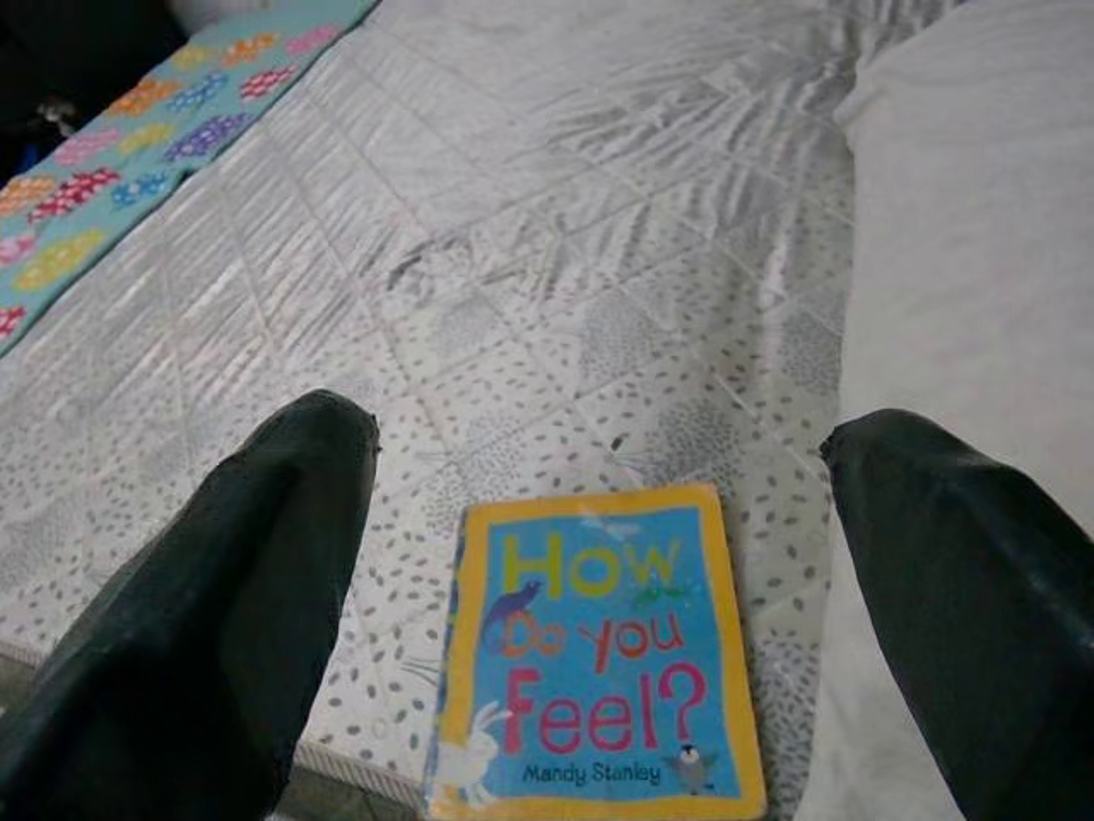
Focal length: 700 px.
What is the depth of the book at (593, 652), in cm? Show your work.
True size ≈ 16.7 cm
Edges: (447, 652), (742, 652)
Size in the image = 742 - 447 = 295 px
Distance from the camera = focal length * true size / size in the image = 700 * 16.7 / 295 = 39.6 cm
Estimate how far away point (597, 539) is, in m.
0.44
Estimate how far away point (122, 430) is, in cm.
67.4
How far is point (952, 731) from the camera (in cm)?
7.6
